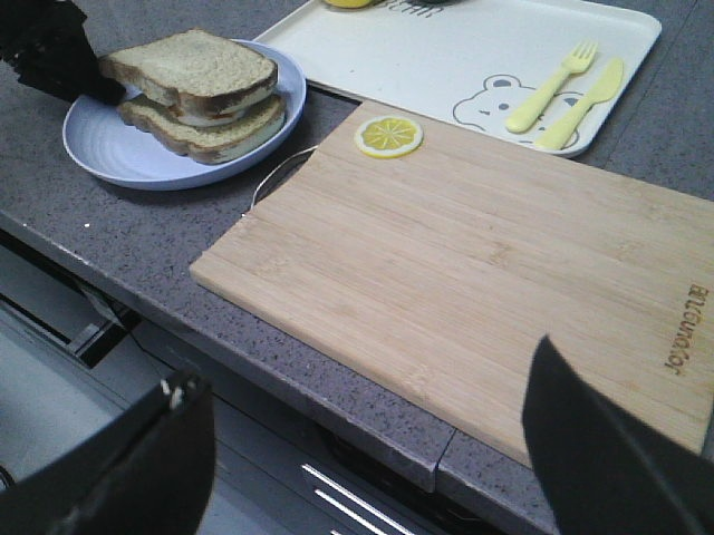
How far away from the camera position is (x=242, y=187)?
0.475 meters

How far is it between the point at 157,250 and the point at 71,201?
112mm

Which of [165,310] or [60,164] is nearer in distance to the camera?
[165,310]

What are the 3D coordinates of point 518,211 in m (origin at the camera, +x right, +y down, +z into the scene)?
(0.121, -0.032, 0.406)

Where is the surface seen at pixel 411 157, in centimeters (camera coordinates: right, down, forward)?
(4.8, -8.1, 45.8)

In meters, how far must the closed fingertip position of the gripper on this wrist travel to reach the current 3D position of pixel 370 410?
0.223

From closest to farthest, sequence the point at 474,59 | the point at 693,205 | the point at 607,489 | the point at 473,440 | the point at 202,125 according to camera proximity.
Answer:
the point at 607,489 → the point at 473,440 → the point at 693,205 → the point at 202,125 → the point at 474,59

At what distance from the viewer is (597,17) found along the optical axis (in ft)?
1.978

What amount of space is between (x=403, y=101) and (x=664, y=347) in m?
0.321

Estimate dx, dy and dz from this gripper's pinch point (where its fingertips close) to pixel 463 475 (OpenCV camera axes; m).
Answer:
(0.057, 0.089, 0.187)

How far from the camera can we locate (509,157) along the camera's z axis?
17.55 inches

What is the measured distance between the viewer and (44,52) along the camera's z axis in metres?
0.496

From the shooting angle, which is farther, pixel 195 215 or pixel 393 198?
pixel 195 215

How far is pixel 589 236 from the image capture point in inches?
15.11

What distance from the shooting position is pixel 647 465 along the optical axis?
0.074 metres

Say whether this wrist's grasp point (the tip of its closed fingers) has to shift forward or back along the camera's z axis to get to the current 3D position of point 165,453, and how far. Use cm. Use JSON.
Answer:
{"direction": "back", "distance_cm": 2.4}

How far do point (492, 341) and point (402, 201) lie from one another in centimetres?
13.7

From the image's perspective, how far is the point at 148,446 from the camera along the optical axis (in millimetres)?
86

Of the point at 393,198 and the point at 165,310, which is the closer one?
the point at 165,310

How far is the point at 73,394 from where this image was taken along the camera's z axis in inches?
49.97

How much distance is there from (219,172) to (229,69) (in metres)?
0.101

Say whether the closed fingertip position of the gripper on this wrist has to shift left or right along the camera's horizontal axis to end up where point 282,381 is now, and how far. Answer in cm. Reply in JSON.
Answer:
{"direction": "left", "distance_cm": 4.8}

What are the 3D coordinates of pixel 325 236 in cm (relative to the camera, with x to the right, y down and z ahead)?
(-2.1, -1.3, 40.6)

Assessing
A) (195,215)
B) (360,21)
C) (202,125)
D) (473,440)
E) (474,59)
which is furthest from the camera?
(360,21)

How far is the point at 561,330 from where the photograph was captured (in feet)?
1.107

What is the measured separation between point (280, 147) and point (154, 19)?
0.336m

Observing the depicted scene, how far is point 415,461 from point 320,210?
19.9 cm
